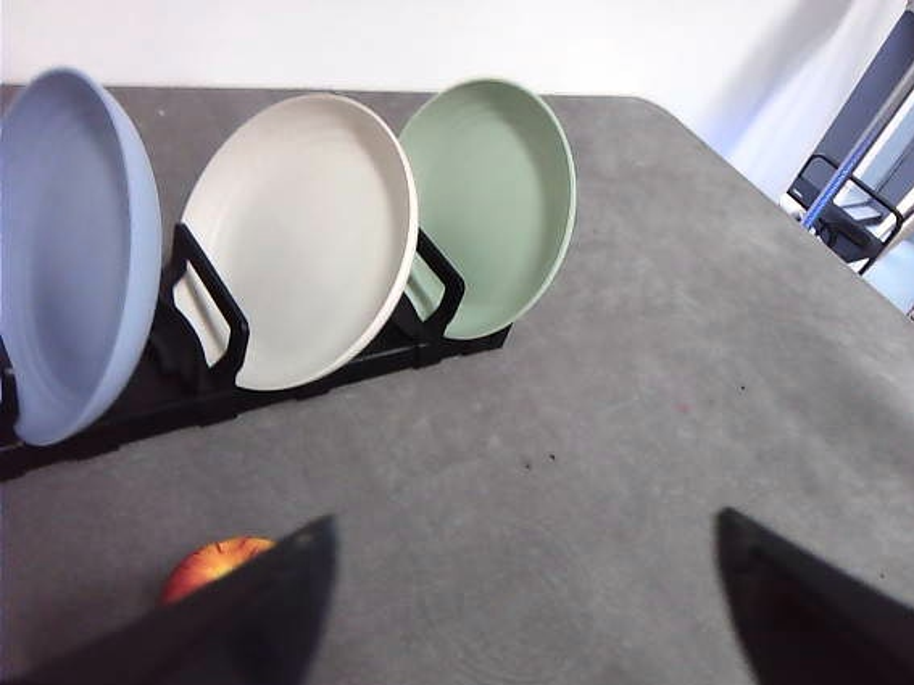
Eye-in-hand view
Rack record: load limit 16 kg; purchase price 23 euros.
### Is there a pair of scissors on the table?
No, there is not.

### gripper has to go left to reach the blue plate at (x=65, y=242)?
Yes

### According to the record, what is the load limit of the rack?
The load limit of the rack is 16 kg.

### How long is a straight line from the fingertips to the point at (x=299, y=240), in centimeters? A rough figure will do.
About 42 cm

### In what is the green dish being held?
The green dish is held upright in a black rack.

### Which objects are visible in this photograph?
The photograph shows several plates, a black rack, a red and yellow fruit, and dark gripper fingers above a grey table.

